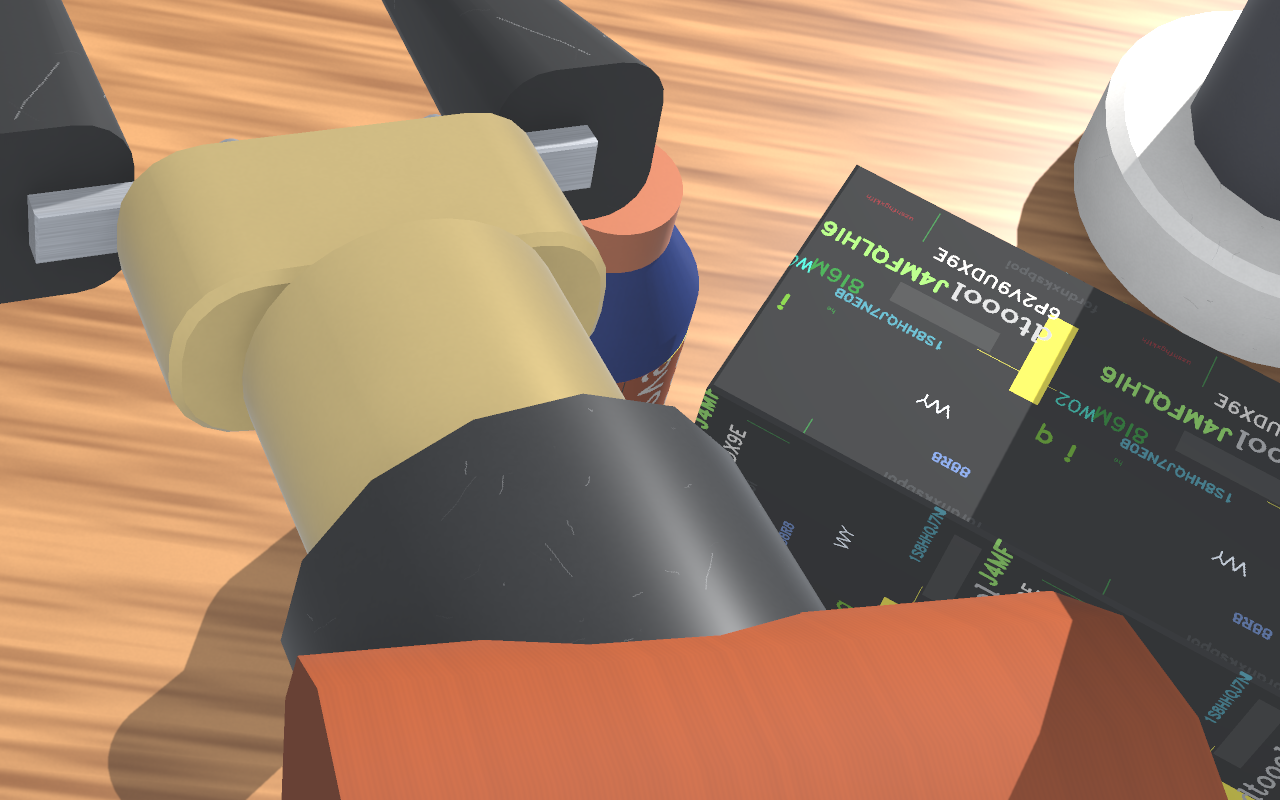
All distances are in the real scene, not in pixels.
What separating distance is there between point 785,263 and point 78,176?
28.9 centimetres

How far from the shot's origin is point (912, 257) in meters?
0.423

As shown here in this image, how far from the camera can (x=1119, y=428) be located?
0.408 m

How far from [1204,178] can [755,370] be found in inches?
9.97

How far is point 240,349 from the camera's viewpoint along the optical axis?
1.100ft

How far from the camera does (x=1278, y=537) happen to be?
1.313 feet

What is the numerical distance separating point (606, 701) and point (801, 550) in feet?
0.578

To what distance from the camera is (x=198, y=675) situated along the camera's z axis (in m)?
0.510

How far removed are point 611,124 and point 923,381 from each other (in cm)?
7.3

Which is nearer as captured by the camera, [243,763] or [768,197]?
[243,763]

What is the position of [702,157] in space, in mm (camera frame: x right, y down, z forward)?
(18, -68, 630)

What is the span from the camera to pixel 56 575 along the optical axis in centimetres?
51.8

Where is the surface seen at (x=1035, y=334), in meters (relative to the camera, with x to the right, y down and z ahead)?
(0.074, -0.012, 0.418)

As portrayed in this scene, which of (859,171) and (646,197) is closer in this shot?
(859,171)

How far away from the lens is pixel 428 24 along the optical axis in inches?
15.89

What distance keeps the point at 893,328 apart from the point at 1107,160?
228mm

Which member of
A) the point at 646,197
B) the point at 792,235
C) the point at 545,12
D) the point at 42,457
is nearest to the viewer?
the point at 545,12

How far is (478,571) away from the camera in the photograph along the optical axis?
0.274 m

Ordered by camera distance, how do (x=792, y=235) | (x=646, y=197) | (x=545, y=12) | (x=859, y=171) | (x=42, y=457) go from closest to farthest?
(x=545, y=12) → (x=859, y=171) → (x=646, y=197) → (x=42, y=457) → (x=792, y=235)

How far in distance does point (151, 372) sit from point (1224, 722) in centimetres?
28.3

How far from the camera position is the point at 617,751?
238 mm

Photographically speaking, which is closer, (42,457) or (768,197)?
(42,457)

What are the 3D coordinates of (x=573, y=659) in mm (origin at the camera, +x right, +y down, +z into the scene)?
(-8, 29, 254)
